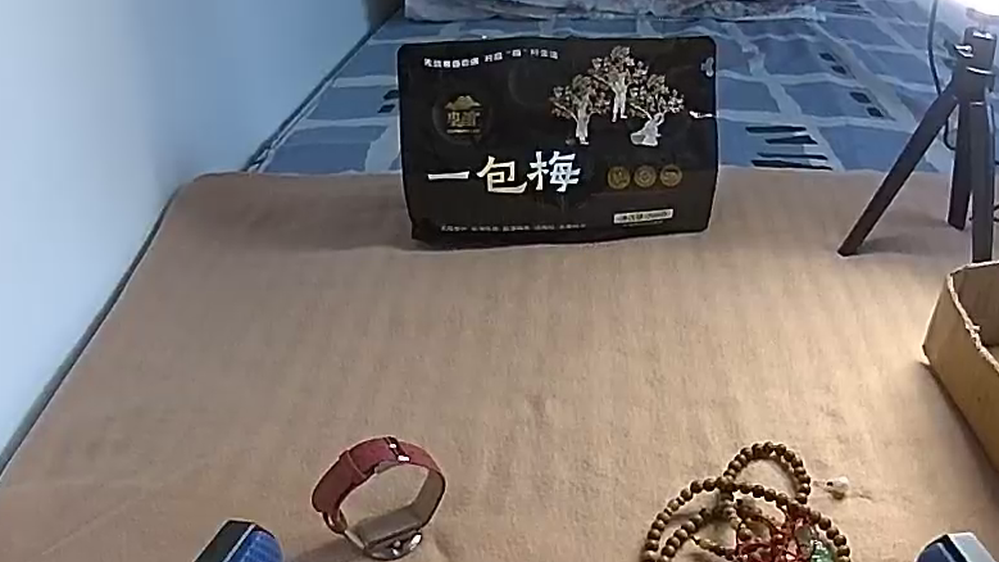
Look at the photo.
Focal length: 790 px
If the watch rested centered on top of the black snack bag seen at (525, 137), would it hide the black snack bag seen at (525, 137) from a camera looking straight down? No.
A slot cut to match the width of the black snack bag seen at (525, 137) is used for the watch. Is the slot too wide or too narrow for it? Too wide.
